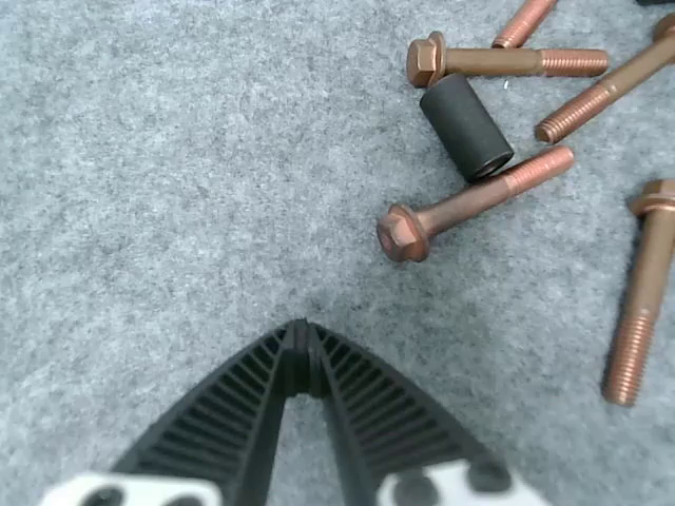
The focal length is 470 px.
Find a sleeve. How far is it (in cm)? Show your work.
Pixel: (466, 127)
Endpoints: (436, 84), (493, 172)
Span in pixels = sqrt((493 - 436)^2 + (172 - 84)^2) = 105 px
Physical span ≈ 3.6 cm
Distance from the camera = focal length * physical span / span in pixels = 470 * 3.6 / 105 = 16.1 cm
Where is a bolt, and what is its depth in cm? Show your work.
Pixel: (475, 194)
Endpoints: (381, 242), (542, 183)
Span in pixels = sqrt((542 - 381)^2 + (242 - 183)^2) = 171 px
Physical span ≈ 6.1 cm
Distance from the camera = focal length * physical span / span in pixels = 470 * 6.1 / 171 = 16.8 cm
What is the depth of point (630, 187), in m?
0.171
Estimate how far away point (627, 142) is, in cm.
17.6
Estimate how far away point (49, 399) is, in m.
0.146
